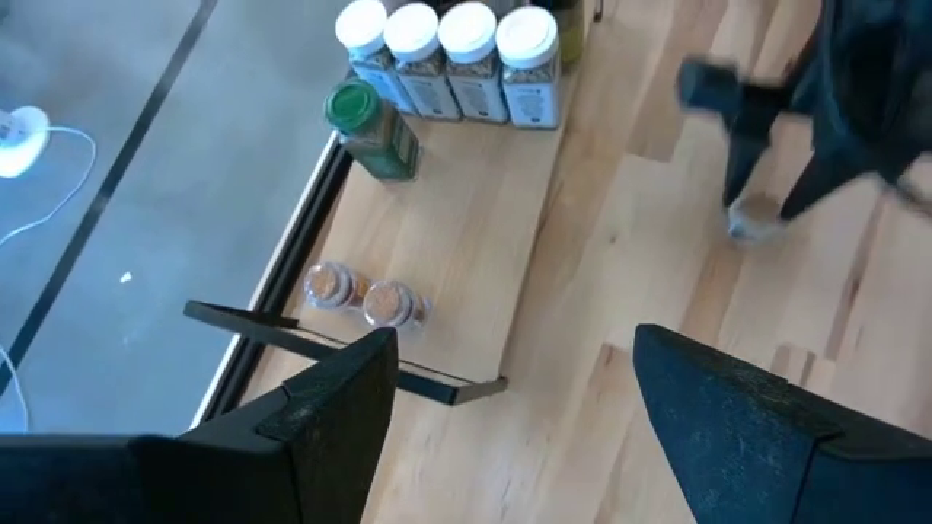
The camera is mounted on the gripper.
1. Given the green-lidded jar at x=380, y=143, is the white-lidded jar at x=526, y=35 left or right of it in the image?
right
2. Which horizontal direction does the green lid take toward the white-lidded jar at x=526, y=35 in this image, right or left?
right
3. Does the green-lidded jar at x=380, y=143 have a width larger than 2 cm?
yes
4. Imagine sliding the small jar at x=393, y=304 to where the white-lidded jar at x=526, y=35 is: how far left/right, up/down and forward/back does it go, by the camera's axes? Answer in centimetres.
9.8 right, 18.2 up and 7.2 back
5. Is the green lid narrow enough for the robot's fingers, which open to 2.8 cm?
no
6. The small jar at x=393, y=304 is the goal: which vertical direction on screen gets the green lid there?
down
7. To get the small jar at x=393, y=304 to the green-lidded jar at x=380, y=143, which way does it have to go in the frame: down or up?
up
